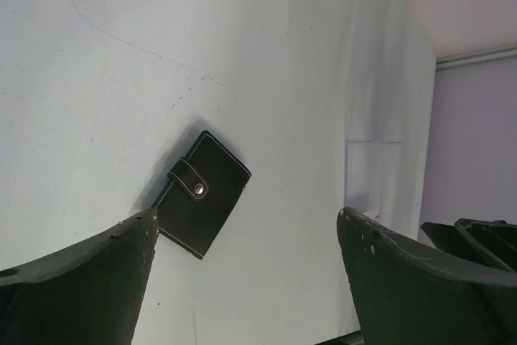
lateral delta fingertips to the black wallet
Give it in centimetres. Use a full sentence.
The off-center distance of the black wallet from the gripper centerline is 3.8 centimetres to the left.
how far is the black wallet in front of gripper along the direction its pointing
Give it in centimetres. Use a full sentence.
The forward distance from the fingertips along the tool axis to the black wallet is 10.9 centimetres.
